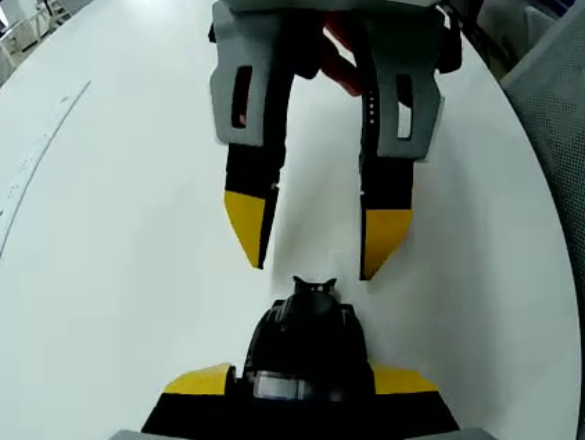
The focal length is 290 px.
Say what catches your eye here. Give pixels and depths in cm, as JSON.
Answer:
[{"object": "tape measure", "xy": [302, 337], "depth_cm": 9.3}]

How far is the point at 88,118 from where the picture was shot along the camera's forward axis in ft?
0.973

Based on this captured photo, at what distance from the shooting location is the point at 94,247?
207 mm

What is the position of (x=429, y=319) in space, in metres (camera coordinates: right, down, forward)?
(0.084, 0.062, 0.160)

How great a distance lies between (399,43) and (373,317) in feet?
0.480

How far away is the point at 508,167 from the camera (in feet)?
0.680

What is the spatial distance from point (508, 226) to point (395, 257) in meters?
0.100

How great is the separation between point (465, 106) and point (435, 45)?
0.670 ft

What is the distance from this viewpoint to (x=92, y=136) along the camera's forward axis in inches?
10.85

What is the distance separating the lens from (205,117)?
26.0cm

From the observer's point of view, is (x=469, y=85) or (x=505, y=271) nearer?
(x=505, y=271)

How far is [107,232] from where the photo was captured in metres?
0.212

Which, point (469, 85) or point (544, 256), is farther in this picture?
point (469, 85)

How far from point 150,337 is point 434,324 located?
185 mm

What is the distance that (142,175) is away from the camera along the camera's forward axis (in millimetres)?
236

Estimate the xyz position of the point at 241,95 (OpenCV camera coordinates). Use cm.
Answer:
(-2.3, -5.5, 12.0)

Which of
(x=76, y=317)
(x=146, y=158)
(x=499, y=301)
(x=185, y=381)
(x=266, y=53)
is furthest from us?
(x=146, y=158)

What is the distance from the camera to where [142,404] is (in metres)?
0.149
